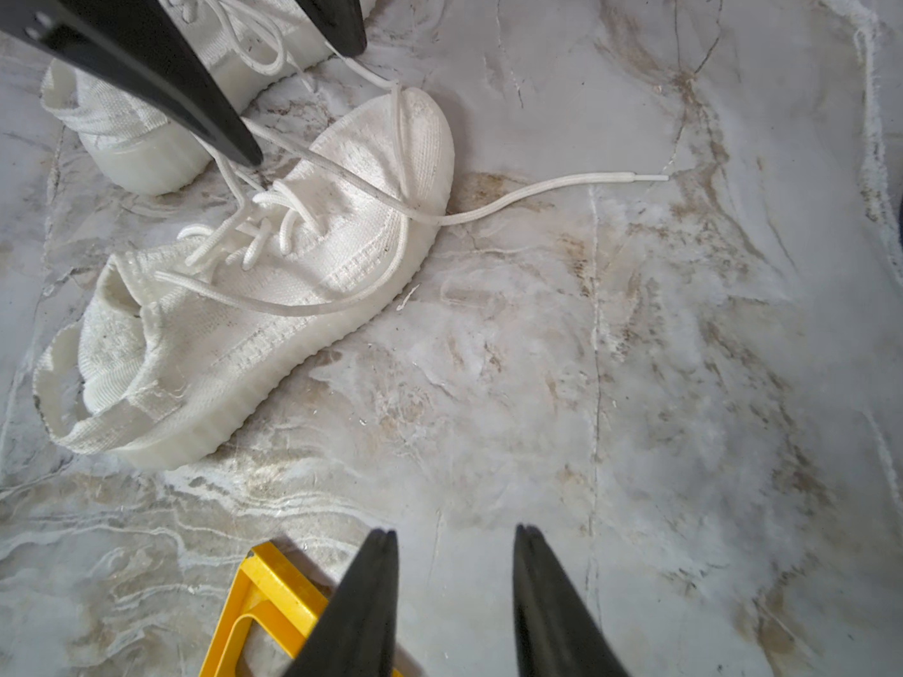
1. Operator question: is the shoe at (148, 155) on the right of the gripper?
no
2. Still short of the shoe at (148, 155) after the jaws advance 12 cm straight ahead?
yes
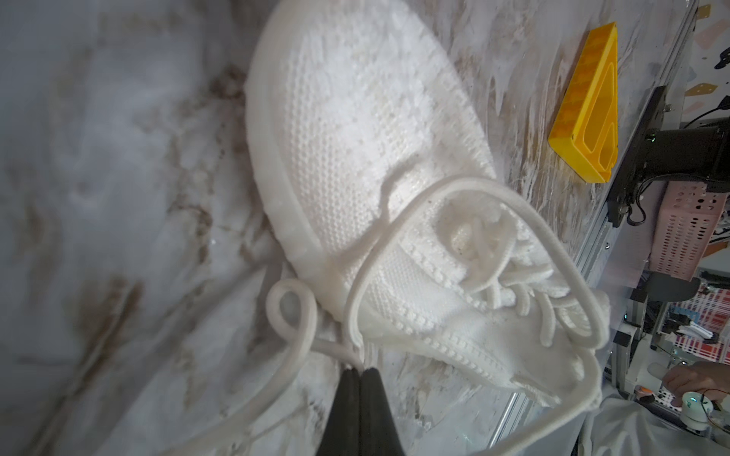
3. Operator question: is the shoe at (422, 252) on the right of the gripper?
yes
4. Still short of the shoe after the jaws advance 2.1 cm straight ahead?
no
